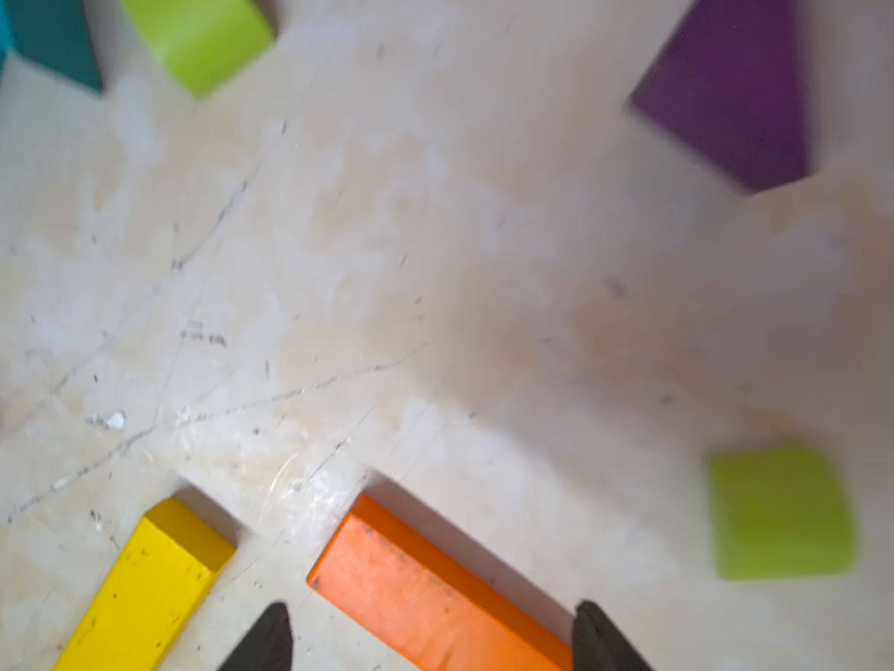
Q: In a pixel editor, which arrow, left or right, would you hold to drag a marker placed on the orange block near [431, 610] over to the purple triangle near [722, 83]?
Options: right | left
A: right
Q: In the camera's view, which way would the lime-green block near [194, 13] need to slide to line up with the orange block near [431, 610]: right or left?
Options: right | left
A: right
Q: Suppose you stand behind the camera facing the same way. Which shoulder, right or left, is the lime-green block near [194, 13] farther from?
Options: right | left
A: right
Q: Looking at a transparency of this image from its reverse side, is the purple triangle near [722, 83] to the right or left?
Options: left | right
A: left
